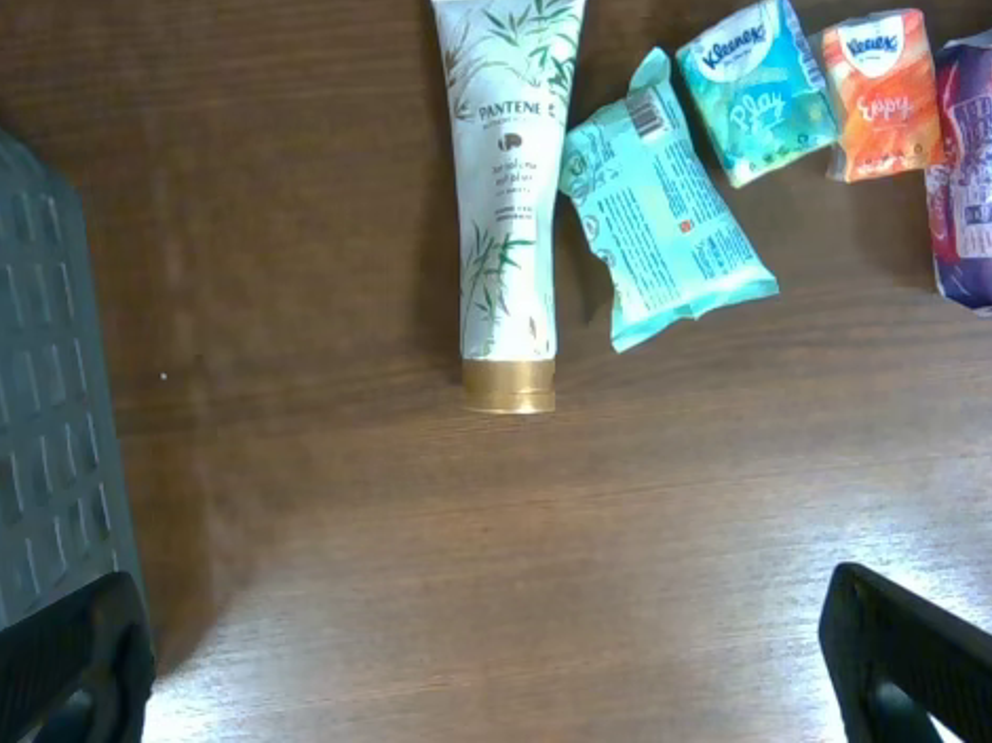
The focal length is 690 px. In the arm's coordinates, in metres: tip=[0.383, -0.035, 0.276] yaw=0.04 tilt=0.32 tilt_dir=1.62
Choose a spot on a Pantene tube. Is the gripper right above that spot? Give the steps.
Pantene tube: pixel (509, 24)
Going straight down, the gripper lands at: (489, 370)
Offset right in the picture: about 0.009 m
Offset up in the picture: about 0.166 m
Picture right, in the arm's axes = (cos(yaw), sin(yaw)) = (cos(0.04), sin(0.04)) = (0.999, 0.040)
Picture up, in the arm's axes = (-sin(yaw), cos(yaw)) = (-0.040, 0.999)
Move = offset right * picture right + offset up * picture up = 0.009 * (0.999, 0.040) + 0.166 * (-0.040, 0.999) = (0.002, 0.166) m
Target = tip + move = (0.383, -0.035) + (0.002, 0.166) = (0.385, 0.131) m
Distance to move = sqrt(0.002^2 + 0.166^2) = 0.166 m
Lined up (within 0.02 m)? 0.166 >= 0.02, so no
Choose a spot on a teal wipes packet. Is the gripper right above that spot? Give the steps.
Teal wipes packet: pixel (668, 239)
Going straight down, the gripper lands at: (489, 370)
Offset right in the picture: about 0.085 m
Offset up in the picture: about 0.063 m
Picture right, in the arm's axes = (cos(yaw), sin(yaw)) = (cos(0.04), sin(0.04)) = (0.999, 0.040)
Picture up, in the arm's axes = (-sin(yaw), cos(yaw)) = (-0.040, 0.999)
Move = offset right * picture right + offset up * picture up = 0.085 * (0.999, 0.040) + 0.063 * (-0.040, 0.999) = (0.082, 0.066) m
Target = tip + move = (0.383, -0.035) + (0.082, 0.066) = (0.465, 0.031) m
Distance to move = sqrt(0.082^2 + 0.066^2) = 0.105 m
Lined up (within 0.02 m)? 0.105 >= 0.02, so no
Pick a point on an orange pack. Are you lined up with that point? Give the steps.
Orange pack: pixel (874, 47)
Going straight down, the gripper lands at: (489, 370)
Offset right in the picture: about 0.184 m
Offset up in the picture: about 0.157 m
Picture right, in the arm's axes = (cos(yaw), sin(yaw)) = (cos(0.04), sin(0.04)) = (0.999, 0.040)
Picture up, in the arm's axes = (-sin(yaw), cos(yaw)) = (-0.040, 0.999)
Move = offset right * picture right + offset up * picture up = 0.184 * (0.999, 0.040) + 0.157 * (-0.040, 0.999) = (0.178, 0.164) m
Target = tip + move = (0.383, -0.035) + (0.178, 0.164) = (0.561, 0.129) m
Distance to move = sqrt(0.178^2 + 0.164^2) = 0.242 m
Lined up (within 0.02 m)? 0.242 >= 0.02, so no
